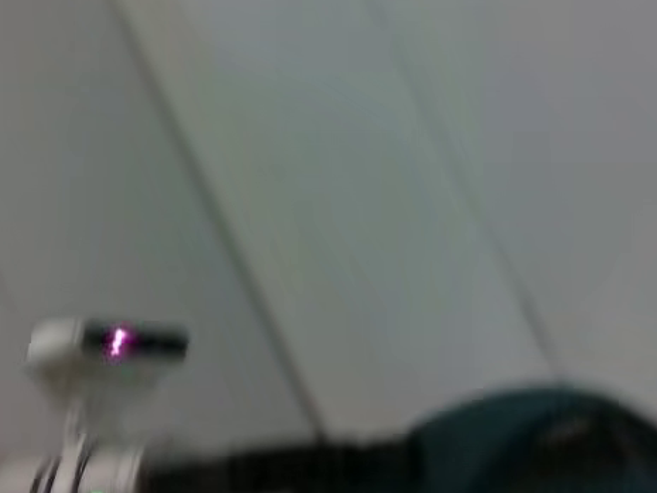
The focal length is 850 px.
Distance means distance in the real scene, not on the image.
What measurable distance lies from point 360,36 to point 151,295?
882mm

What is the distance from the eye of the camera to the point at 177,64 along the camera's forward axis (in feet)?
4.488

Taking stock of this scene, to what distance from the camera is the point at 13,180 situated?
1.474m

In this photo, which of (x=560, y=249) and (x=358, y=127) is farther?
(x=358, y=127)

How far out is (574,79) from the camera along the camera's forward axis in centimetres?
55.4

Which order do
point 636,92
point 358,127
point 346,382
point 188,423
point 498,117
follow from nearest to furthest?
1. point 636,92
2. point 498,117
3. point 358,127
4. point 346,382
5. point 188,423

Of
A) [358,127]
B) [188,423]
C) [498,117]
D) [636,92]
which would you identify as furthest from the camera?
[188,423]

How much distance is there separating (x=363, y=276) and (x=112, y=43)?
2.607 ft

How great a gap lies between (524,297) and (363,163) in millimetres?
225

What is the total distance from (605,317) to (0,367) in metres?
1.124

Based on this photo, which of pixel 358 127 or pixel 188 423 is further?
pixel 188 423

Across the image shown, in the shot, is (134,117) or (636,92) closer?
(636,92)

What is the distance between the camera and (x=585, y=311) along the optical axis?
66.0 cm

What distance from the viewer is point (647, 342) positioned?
61.6cm

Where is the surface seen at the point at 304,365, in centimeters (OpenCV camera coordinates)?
(-4.2, 20.7, 149.0)

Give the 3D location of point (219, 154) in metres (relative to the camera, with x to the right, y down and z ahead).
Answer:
(-0.177, -0.149, 1.381)

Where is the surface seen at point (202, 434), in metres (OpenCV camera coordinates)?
(-0.224, 0.335, 1.526)

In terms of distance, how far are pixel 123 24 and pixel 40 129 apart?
239 mm

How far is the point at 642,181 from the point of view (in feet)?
1.793

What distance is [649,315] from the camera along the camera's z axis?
0.601 m

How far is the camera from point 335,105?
85.2 centimetres

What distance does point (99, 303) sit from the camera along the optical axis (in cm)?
149.6

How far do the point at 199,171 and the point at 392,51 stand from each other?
85.2 cm
